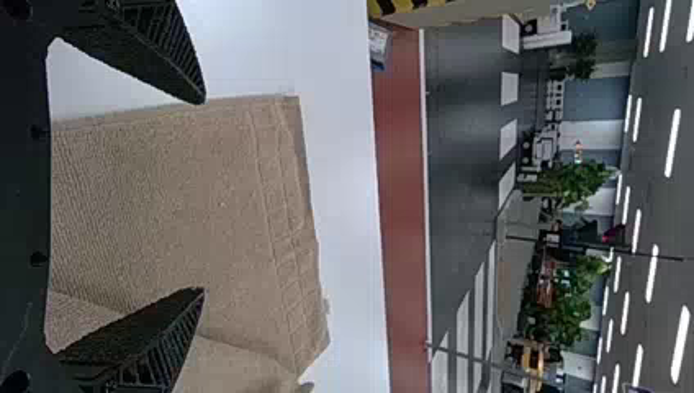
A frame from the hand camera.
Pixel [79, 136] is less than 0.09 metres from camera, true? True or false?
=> false
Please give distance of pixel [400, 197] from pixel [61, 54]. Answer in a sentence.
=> distance from pixel [400, 197] to pixel [61, 54] is roughly 2.51 metres
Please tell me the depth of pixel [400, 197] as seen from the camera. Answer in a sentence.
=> The image puts pixel [400, 197] at a depth of 2.66 metres.
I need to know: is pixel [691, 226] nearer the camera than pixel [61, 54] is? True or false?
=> false
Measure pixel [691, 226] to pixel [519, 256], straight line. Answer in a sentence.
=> In the real scene, pixel [691, 226] and pixel [519, 256] are separated by 3.86 metres, point to point.
